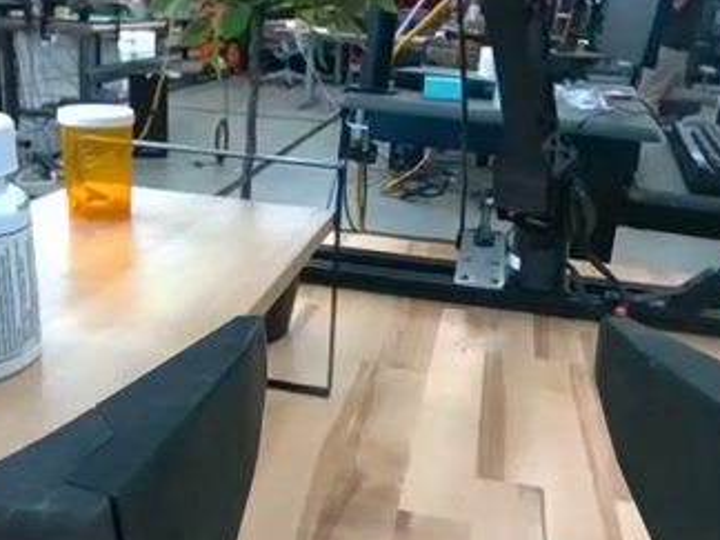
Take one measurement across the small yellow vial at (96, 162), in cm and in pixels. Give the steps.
True span ≈ 4.0 cm
Opposite edges: (65, 162), (132, 162)
Span in the image = 132 − 65 = 67 px
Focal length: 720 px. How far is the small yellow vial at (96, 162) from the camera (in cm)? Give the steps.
Distance = focal length × true span ÷ span in the image = 720 × 4.0 ÷ 67 = 43.0 cm
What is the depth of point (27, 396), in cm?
25.6
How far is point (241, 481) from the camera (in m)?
0.092
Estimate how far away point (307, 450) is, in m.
0.480
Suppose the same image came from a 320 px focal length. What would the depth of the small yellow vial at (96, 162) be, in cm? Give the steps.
Distance = focal length × true span ÷ span in the image = 320 × 4.0 ÷ 67 = 19.1 cm
